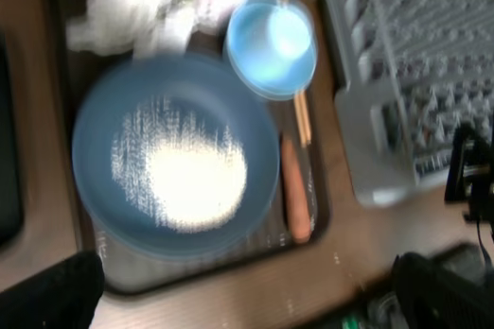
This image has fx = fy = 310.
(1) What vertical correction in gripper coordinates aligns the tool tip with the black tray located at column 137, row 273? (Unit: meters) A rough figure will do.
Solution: The gripper's vertical error to the black tray located at column 137, row 273, expressed in its own frame, is 0.17 m down.
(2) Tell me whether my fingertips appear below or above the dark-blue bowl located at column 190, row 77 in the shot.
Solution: In the shot, the fingertips are below the dark-blue bowl located at column 190, row 77.
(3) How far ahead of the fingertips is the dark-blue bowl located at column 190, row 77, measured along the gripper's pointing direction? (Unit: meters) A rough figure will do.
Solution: The approach depth from the fingertips to the dark-blue bowl located at column 190, row 77 is about 0.26 m.
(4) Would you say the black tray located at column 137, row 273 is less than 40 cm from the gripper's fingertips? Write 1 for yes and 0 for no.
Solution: 1
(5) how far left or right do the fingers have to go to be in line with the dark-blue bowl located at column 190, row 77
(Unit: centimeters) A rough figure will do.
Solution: To be in line with the dark-blue bowl located at column 190, row 77, the fingertips should slide 6 cm left.
